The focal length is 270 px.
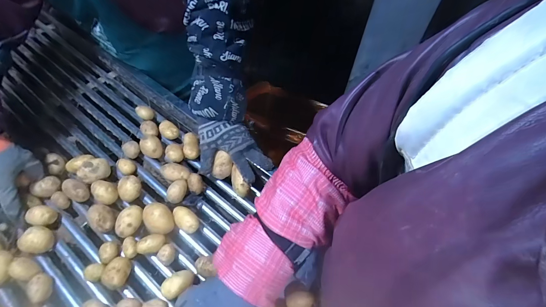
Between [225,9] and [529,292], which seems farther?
[225,9]

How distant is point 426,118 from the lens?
0.190 m

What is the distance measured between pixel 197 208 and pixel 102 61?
1.701 feet

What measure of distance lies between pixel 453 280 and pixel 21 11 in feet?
2.443

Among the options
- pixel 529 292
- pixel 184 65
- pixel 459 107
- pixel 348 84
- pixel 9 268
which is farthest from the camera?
pixel 184 65

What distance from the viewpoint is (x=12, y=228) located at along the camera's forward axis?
1.602ft

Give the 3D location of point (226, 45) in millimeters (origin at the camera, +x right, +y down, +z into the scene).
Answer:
(-87, -203, 503)

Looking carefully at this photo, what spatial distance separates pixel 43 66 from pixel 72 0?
30.7 centimetres

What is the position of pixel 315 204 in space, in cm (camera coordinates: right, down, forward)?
(5.5, 6.5, 34.2)

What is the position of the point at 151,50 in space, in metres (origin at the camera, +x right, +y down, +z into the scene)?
(-0.288, -0.246, 0.637)

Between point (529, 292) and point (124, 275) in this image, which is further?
point (124, 275)

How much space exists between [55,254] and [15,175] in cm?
15.0

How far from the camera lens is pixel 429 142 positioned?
19.6cm

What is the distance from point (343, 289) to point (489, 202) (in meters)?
0.177

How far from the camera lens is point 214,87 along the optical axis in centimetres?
51.8

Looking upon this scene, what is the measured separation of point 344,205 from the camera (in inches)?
13.63

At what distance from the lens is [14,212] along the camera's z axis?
0.452 metres

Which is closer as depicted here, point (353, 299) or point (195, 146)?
point (353, 299)

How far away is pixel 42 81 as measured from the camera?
697mm

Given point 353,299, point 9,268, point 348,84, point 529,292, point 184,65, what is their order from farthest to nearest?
point 184,65 > point 348,84 > point 9,268 > point 353,299 > point 529,292

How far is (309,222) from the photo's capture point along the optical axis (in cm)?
34.5

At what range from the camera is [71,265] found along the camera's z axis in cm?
45.9

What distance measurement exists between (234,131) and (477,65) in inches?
17.07
